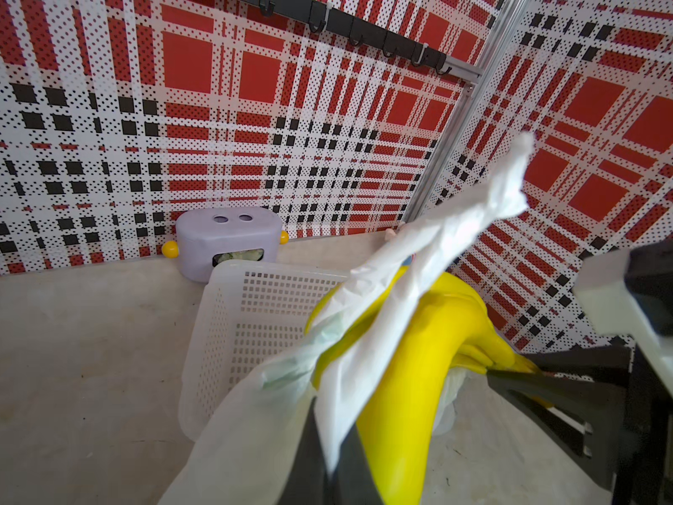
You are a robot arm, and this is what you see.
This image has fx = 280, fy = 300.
how far away is the spot at pixel <261, 36> from the camera in this shot
I need it in mm. -> about 456mm
how far away is the spot at pixel <124, 418> from the camera in this shot
I need it in mm. -> about 361mm
how far away is the spot at pixel <537, 306> from the camera in this shot
I need it in mm. -> about 716mm
how far away is the spot at pixel <561, 121> from the camera in this shot
I need it in mm. -> about 634mm
how far away is the spot at pixel <147, 292> from the camera in this shot
I need it in mm. -> about 505mm
how far away is the spot at pixel <356, 172> from the camera in this shot
I need it in mm. -> about 768mm
